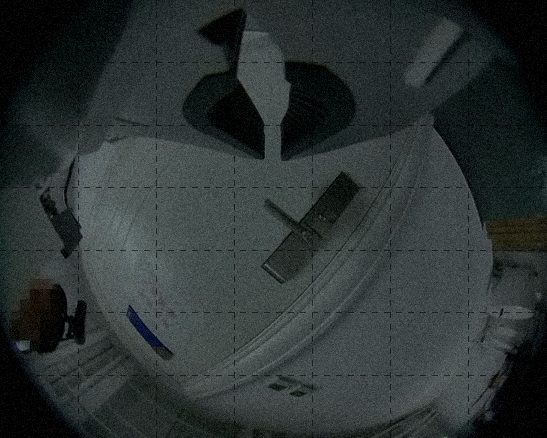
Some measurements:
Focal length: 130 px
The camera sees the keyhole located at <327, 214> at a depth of two hundred sixty-one millimetres.
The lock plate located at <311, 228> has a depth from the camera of two hundred sixty-one millimetres.
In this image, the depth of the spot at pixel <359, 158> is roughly two hundred seventy-three millimetres.
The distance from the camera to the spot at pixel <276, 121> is two hundred eighty millimetres.
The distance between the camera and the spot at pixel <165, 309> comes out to two hundred fifty-nine millimetres.
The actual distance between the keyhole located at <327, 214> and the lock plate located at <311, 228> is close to forty-seven millimetres.
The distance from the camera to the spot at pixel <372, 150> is two hundred seventy-three millimetres.
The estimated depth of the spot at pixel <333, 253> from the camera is two hundred sixty millimetres.
